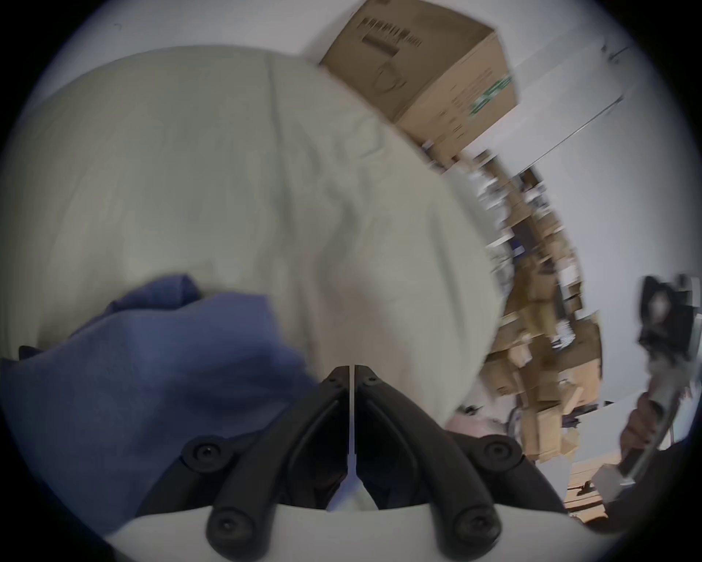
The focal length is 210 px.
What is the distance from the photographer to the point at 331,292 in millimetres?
166

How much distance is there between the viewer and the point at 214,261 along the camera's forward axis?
0.395ft

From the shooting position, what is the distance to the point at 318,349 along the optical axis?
145 mm

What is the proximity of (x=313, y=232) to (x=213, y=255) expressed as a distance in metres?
0.086

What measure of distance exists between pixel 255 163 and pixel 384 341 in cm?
20.8

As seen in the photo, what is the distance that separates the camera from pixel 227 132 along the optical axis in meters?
0.159

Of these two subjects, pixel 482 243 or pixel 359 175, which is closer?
pixel 359 175

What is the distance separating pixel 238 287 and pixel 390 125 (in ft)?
2.055

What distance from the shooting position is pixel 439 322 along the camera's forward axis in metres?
0.242

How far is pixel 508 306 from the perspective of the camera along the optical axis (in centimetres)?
101.3

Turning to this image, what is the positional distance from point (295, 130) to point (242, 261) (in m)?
0.208

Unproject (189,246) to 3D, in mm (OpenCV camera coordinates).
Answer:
(-109, -24, 111)

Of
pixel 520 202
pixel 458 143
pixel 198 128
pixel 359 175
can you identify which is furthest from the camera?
pixel 520 202

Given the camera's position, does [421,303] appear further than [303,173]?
Yes

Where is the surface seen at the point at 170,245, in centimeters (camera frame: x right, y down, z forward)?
(-12.0, -2.4, 10.3)

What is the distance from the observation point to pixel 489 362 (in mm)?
1189

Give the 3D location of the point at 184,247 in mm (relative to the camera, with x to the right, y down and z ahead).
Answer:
(-112, -23, 109)

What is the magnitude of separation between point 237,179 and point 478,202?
630 millimetres

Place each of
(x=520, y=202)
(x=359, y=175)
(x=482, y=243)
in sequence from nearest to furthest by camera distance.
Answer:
(x=359, y=175), (x=482, y=243), (x=520, y=202)

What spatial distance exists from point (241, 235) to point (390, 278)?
14.7cm

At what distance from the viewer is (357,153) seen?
0.936ft

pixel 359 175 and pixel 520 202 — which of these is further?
pixel 520 202

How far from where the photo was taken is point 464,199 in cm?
54.7
